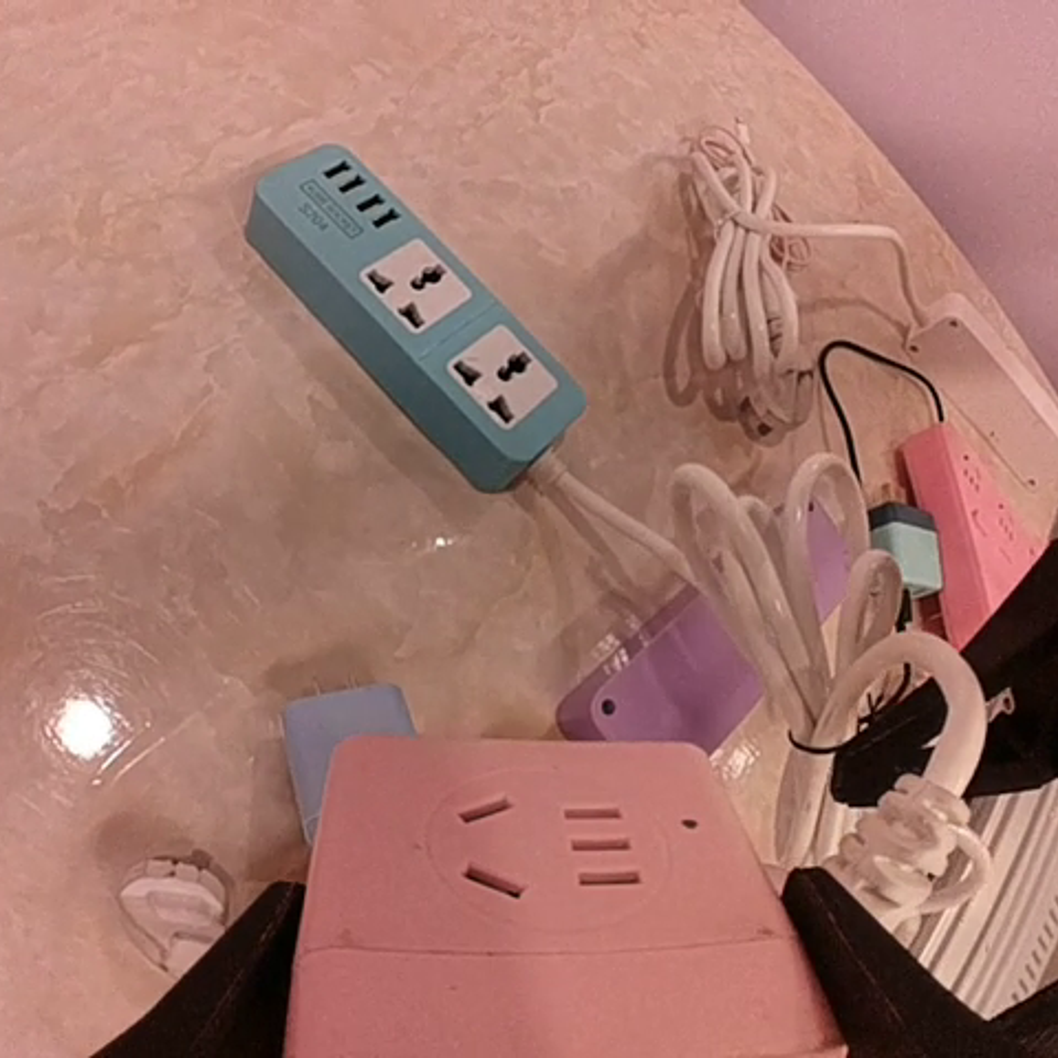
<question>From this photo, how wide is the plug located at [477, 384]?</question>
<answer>0.056 meters</answer>
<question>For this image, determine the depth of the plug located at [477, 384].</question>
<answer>0.279 meters</answer>
